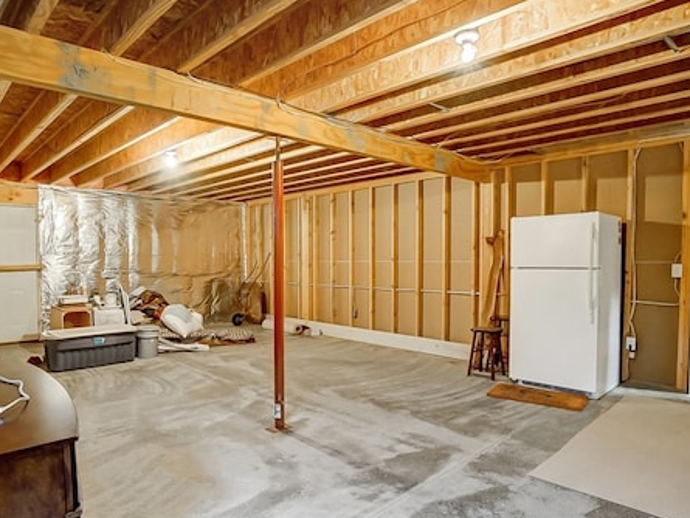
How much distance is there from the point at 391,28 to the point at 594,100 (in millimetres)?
1918

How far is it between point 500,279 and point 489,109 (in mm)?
2328

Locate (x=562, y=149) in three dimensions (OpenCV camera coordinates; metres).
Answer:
(2.31, -1.17, 5.46)

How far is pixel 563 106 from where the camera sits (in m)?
3.92

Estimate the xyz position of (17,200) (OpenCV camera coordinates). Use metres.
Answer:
(-4.90, -0.87, 6.46)

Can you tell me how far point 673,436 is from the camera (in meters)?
3.59

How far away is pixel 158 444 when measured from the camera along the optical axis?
9.91 feet

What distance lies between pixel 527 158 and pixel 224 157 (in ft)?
11.5

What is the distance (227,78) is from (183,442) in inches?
98.9

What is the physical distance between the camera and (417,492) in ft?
8.45

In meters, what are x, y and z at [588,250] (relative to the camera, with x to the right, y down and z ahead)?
(2.12, -0.06, 4.44)

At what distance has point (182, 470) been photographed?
2.67 m

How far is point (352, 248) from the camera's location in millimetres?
7569

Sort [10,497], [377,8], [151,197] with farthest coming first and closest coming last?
[151,197] > [377,8] > [10,497]

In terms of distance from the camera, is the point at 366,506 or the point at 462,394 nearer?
the point at 366,506

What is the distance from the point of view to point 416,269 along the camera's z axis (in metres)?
6.73

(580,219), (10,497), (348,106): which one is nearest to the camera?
(10,497)

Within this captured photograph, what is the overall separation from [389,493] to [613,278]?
3.41 m

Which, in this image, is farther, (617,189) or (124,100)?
(617,189)

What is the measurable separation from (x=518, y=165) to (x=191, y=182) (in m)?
4.52

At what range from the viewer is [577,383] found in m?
4.52

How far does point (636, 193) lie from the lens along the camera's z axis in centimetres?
510

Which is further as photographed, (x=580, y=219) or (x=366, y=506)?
(x=580, y=219)
